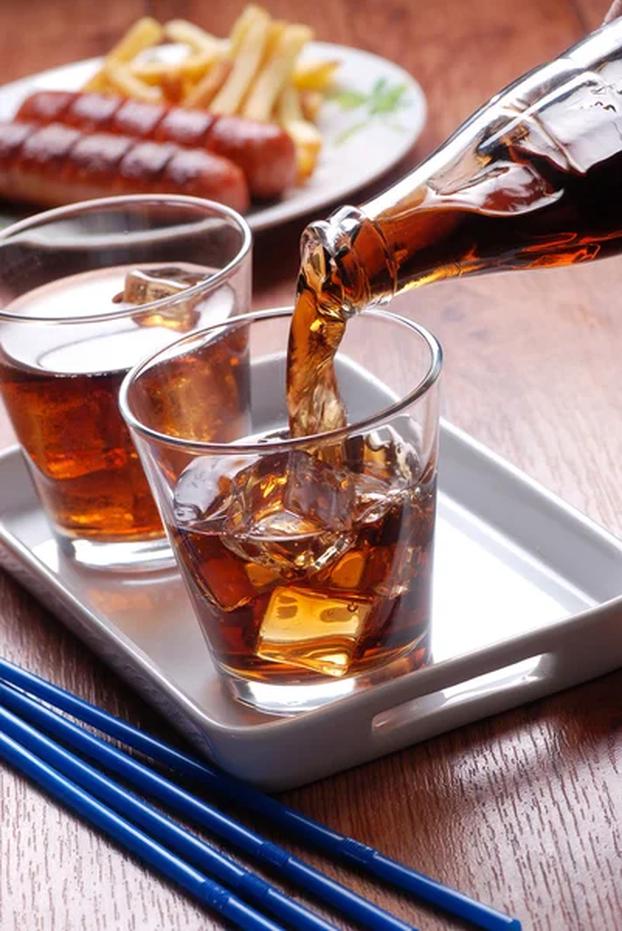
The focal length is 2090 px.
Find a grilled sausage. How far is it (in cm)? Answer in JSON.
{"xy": [179, 131], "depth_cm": 95.1}
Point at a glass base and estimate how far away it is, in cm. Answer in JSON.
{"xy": [324, 688], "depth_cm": 56.9}
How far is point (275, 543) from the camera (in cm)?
55.1
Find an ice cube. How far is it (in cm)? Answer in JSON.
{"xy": [290, 512], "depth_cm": 55.5}
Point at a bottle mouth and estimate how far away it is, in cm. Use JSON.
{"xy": [348, 263], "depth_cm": 54.4}
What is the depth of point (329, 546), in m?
0.55
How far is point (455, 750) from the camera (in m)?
0.57
